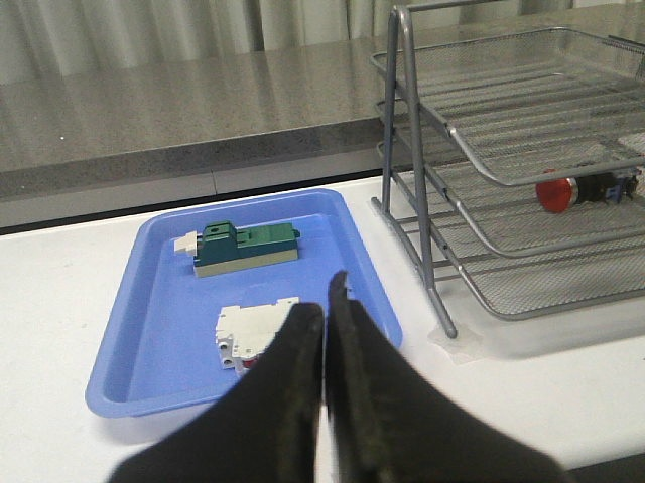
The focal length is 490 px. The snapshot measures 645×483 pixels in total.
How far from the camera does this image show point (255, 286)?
0.55 m

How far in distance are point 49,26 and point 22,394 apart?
92.0 centimetres

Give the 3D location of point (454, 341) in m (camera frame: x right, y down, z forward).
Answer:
(0.118, 0.111, 0.449)

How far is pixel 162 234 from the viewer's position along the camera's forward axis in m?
0.64

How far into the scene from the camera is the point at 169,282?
566 millimetres

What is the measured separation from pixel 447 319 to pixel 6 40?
1.16 metres

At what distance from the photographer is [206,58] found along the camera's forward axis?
1184mm

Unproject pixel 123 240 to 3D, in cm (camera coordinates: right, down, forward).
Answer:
(-26.7, 2.9, 66.5)

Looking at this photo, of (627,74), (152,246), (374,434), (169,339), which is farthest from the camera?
(152,246)

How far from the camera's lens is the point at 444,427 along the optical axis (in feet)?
0.22

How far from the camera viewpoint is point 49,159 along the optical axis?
0.69m

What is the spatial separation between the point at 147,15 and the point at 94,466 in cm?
103.2

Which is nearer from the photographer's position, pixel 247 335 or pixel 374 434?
pixel 374 434

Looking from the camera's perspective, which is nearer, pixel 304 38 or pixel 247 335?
pixel 247 335

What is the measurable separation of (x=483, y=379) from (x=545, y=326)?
0.09m

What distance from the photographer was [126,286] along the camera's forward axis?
0.52 meters

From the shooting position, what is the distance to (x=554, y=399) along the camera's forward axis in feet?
1.26

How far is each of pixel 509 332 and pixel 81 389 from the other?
38.7cm

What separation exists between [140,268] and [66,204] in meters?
0.24

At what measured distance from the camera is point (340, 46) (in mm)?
1163

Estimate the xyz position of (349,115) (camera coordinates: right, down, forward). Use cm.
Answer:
(3.8, -15.4, 73.2)

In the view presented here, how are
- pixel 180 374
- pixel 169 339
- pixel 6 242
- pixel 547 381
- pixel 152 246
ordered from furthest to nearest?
pixel 6 242 > pixel 152 246 > pixel 169 339 > pixel 180 374 > pixel 547 381
